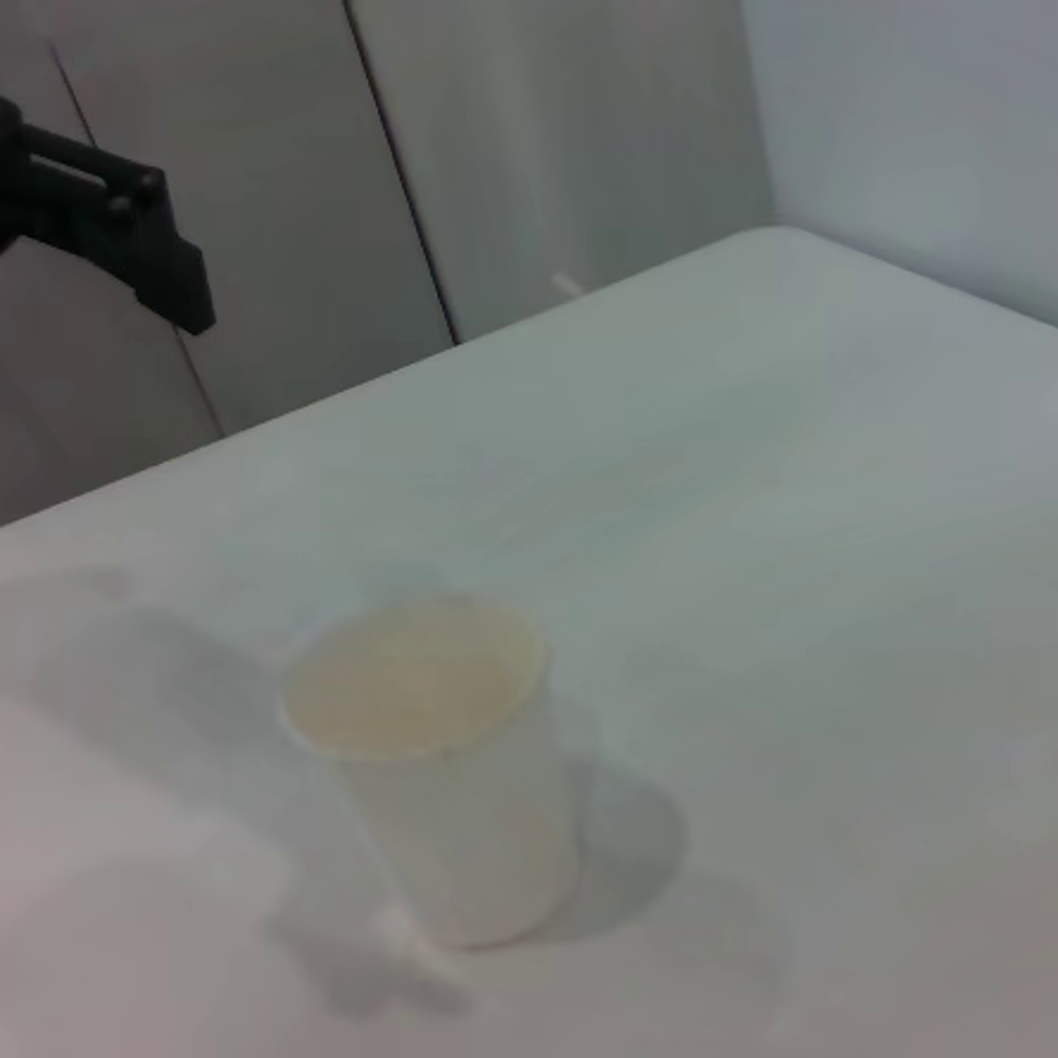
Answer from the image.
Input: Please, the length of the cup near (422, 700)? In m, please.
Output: Maybe 0.10 m.
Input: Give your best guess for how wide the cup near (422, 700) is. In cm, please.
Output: Somewhere near 5 cm.
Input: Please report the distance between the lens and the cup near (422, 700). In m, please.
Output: I'd estimate 0.39 m.
